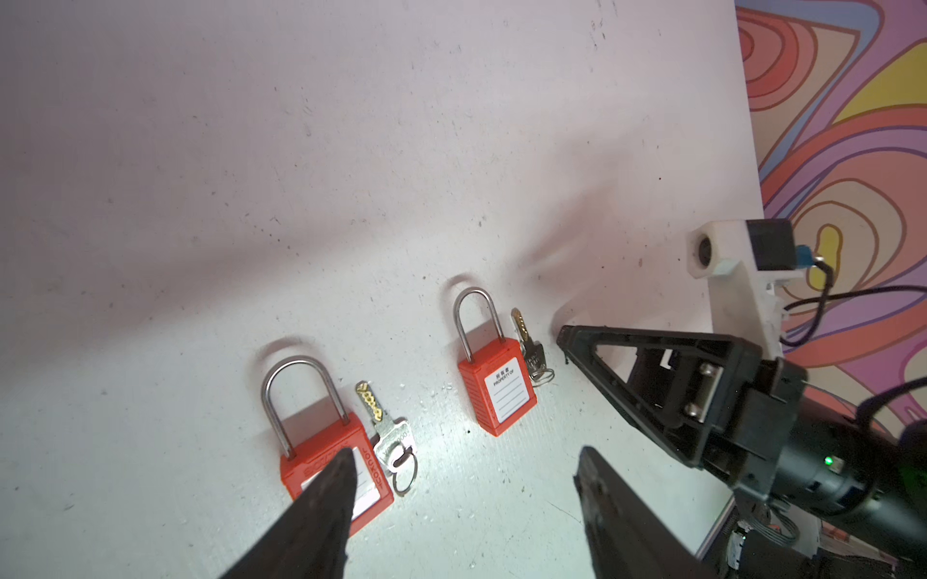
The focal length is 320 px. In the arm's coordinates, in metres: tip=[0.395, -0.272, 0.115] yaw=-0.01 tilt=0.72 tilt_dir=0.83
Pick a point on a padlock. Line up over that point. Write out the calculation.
Padlock: at (494, 370)
Spot straight below the gripper: (369, 390)
Error right in the picture ~ 0.071 m
Error up in the picture ~ 0.007 m
Picture right, in the arm's axes = (cos(yaw), sin(yaw)) = (cos(-0.01), sin(-0.01)) = (1.000, -0.010)
Picture up, in the arm's axes = (-sin(yaw), cos(yaw)) = (0.010, 1.000)
Move = error right * picture right + error up * picture up = 0.071 * (1.000, -0.010) + 0.007 * (0.010, 1.000) = (0.071, 0.006) m
Target = tip + move = (0.395, -0.272) + (0.071, 0.006) = (0.466, -0.266) m
Distance to move = sqrt(0.071**2 + 0.006**2) = 0.071 m
Already lined up (within 0.02 m)? 0.071 >= 0.02, so no
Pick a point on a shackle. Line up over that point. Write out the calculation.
Shackle: at (291, 360)
Spot straight below the gripper: (369, 390)
Error right in the picture ~ -0.040 m
Error up in the picture ~ 0.021 m
Picture right, in the arm's axes = (cos(yaw), sin(yaw)) = (cos(-0.01), sin(-0.01)) = (1.000, -0.010)
Picture up, in the arm's axes = (-sin(yaw), cos(yaw)) = (0.010, 1.000)
Move = error right * picture right + error up * picture up = -0.040 * (1.000, -0.010) + 0.021 * (0.010, 1.000) = (-0.040, 0.021) m
Target = tip + move = (0.395, -0.272) + (-0.040, 0.021) = (0.355, -0.251) m
Distance to move = sqrt((-0.040)**2 + 0.021**2) = 0.045 m
Already lined up (within 0.02 m)? 0.045 >= 0.02, so no
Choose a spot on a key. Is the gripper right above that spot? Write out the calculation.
Key: at (532, 351)
Spot straight below the gripper: (369, 390)
Error right in the picture ~ 0.120 m
Error up in the picture ~ 0.012 m
Picture right, in the arm's axes = (cos(yaw), sin(yaw)) = (cos(-0.01), sin(-0.01)) = (1.000, -0.010)
Picture up, in the arm's axes = (-sin(yaw), cos(yaw)) = (0.010, 1.000)
Move = error right * picture right + error up * picture up = 0.120 * (1.000, -0.010) + 0.012 * (0.010, 1.000) = (0.120, 0.011) m
Target = tip + move = (0.395, -0.272) + (0.120, 0.011) = (0.515, -0.261) m
Distance to move = sqrt(0.120**2 + 0.011**2) = 0.121 m
Lined up (within 0.02 m)? 0.121 >= 0.02, so no
